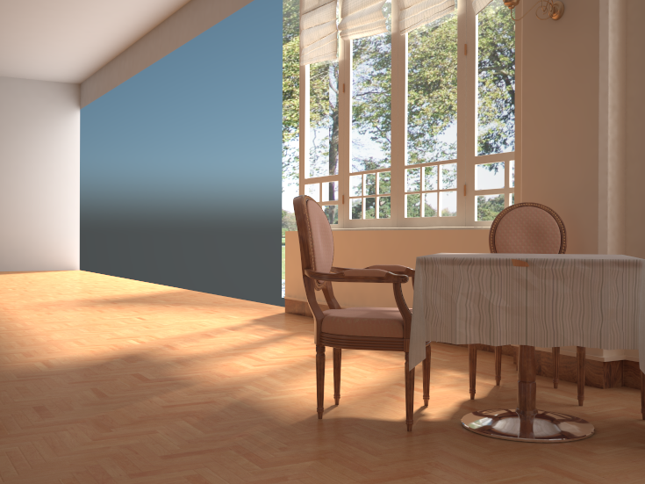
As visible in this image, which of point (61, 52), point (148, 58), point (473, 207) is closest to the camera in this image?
point (473, 207)

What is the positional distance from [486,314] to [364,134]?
13.5ft

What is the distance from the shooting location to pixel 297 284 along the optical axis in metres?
7.43

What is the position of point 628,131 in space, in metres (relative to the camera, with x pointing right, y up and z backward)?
(1.54, 0.56, -3.92)

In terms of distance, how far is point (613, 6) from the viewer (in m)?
3.89

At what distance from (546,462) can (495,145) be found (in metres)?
3.05

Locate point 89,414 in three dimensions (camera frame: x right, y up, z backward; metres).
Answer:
(-0.98, -0.72, -3.27)

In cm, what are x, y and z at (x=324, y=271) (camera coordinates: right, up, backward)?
(1, -13, -335)

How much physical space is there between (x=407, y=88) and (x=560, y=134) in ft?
7.29

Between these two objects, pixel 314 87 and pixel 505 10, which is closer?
pixel 505 10

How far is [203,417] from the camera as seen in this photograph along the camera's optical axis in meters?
3.22

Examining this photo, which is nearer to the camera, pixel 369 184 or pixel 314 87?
pixel 369 184

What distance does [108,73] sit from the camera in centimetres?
1459

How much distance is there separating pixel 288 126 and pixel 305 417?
1106 centimetres

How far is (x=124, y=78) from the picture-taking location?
13.6m

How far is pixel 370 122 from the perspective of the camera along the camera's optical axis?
21.7 ft

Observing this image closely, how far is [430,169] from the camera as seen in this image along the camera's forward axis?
591 centimetres

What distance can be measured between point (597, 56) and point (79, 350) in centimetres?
356

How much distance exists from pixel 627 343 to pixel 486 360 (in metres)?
2.14

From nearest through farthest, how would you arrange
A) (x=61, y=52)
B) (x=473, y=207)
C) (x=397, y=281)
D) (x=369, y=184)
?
(x=397, y=281), (x=473, y=207), (x=369, y=184), (x=61, y=52)

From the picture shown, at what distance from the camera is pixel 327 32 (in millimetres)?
7138

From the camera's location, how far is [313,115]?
749cm

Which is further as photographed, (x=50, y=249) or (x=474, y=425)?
(x=50, y=249)
